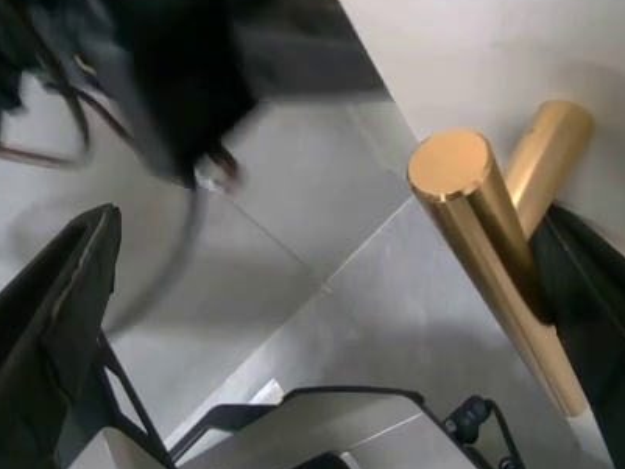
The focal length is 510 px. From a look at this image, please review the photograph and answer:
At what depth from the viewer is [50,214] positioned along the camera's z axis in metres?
0.65

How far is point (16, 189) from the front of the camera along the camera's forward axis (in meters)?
0.61

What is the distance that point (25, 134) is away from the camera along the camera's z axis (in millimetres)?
597

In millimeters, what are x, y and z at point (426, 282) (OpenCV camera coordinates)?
(187, 80, 864)

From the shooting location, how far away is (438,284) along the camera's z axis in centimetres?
84.9

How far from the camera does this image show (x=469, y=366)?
0.76 meters

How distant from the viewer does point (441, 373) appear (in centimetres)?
78.1

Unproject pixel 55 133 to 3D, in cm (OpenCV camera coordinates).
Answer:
(-31.5, -12.4, 60.5)

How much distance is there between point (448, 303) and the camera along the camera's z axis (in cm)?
82.8

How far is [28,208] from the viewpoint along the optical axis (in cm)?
62.4

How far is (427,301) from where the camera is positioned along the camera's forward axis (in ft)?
2.78
